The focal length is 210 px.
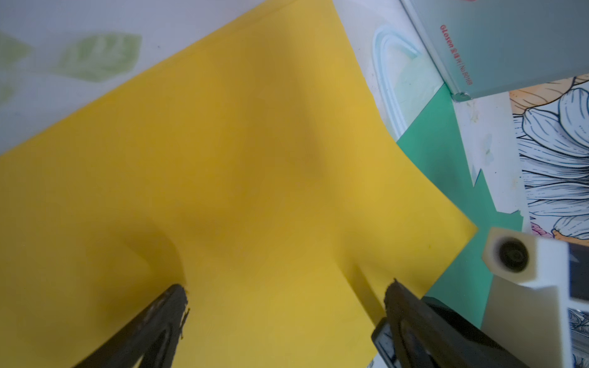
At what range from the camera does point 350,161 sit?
0.505 feet

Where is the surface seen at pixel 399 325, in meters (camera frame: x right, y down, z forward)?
(0.046, 0.058, 0.095)

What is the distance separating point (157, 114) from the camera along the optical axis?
90mm

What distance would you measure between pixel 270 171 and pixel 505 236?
18.2 cm

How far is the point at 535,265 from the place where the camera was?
0.467 feet

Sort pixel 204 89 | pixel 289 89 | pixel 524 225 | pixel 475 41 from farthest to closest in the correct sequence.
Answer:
pixel 524 225
pixel 475 41
pixel 289 89
pixel 204 89

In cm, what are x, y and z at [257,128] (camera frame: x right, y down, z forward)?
(-2.1, -2.9, 11.5)

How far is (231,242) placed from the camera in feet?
0.37

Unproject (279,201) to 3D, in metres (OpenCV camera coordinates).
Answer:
(-0.009, 0.010, 0.125)

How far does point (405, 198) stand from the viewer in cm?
19.2

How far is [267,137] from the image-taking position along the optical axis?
0.12 metres

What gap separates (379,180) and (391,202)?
0.02 metres

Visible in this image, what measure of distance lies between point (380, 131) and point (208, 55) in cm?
13.5

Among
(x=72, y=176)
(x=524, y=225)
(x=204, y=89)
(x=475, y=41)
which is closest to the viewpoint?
(x=72, y=176)

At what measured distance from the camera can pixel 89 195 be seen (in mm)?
80

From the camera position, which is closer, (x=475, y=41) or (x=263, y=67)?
(x=263, y=67)

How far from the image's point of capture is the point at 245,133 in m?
0.11

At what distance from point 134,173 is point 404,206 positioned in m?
0.20

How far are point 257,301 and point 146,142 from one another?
0.315 feet

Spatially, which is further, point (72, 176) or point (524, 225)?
point (524, 225)

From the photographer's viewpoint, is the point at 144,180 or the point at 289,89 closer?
the point at 144,180

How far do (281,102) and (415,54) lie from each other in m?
0.16

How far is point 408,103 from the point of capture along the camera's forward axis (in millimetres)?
197
